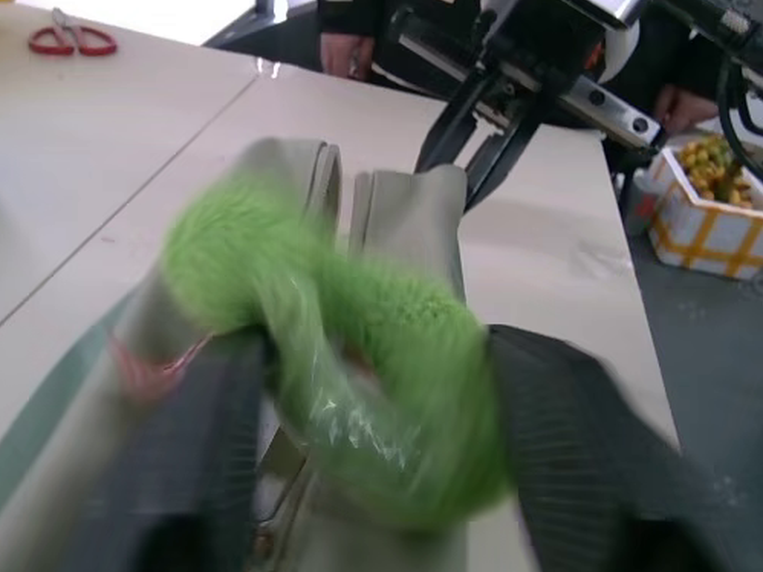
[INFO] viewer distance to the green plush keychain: 9.8 cm
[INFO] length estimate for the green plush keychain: 7.0 cm
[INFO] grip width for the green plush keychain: 3.5 cm
